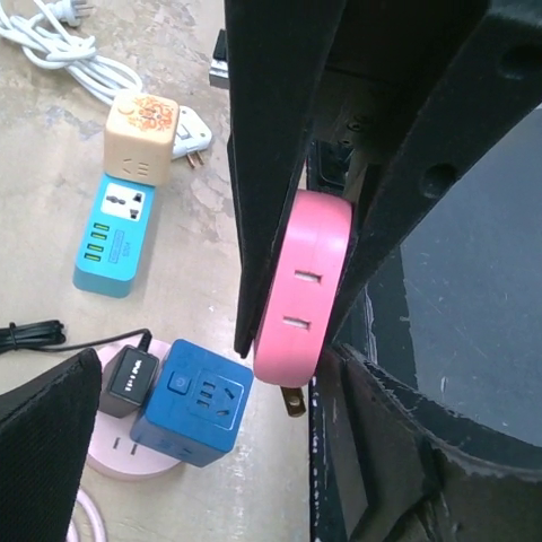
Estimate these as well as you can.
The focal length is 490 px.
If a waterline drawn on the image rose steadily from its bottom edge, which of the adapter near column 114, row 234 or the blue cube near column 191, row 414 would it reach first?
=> The blue cube.
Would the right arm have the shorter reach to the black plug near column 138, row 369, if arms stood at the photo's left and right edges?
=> No.
